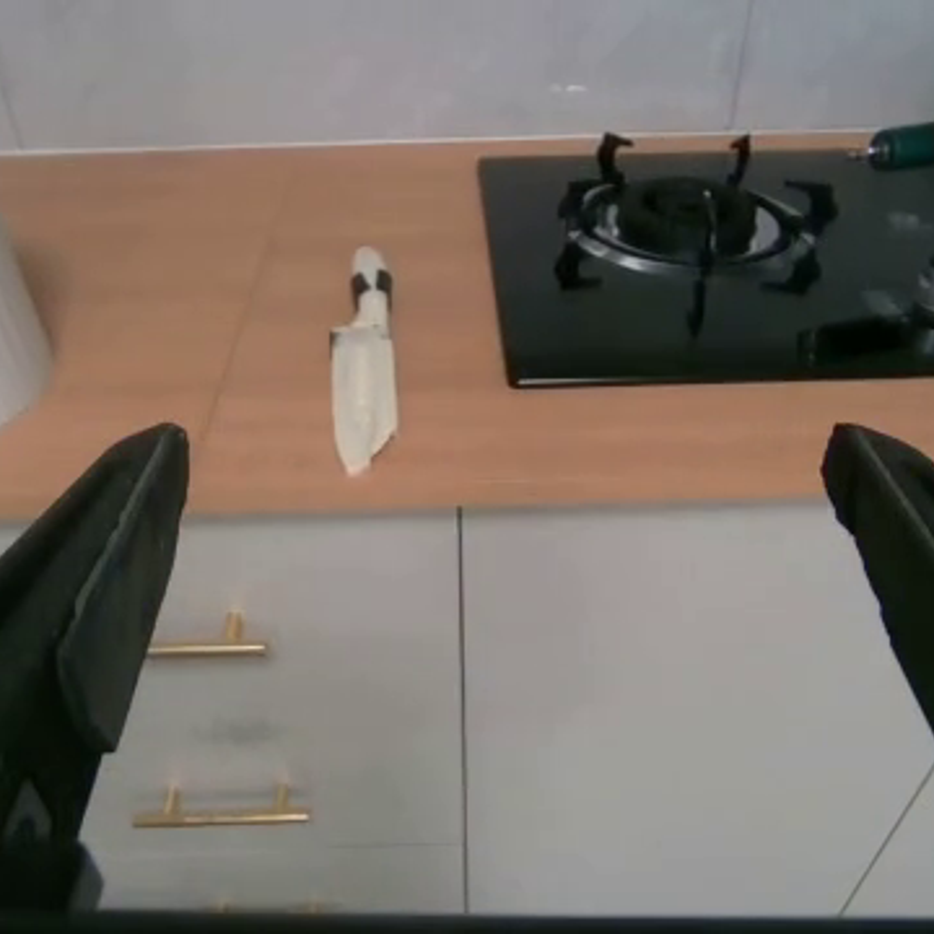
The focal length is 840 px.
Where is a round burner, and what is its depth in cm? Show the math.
Pixel: (675, 211)
Edge pixels: (616, 219), (753, 219)
Size in the image = 753 - 616 = 137 px
Physical size ≈ 10.5 cm
Distance = focal length * physical size / size in the image = 840 * 10.5 / 137 = 64.4 cm
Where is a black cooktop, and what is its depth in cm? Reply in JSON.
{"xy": [642, 325], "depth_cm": 57.8}
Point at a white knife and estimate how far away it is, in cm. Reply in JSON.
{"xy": [364, 354], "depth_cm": 54.2}
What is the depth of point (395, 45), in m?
0.832
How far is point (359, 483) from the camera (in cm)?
46.7
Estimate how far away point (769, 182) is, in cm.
74.0
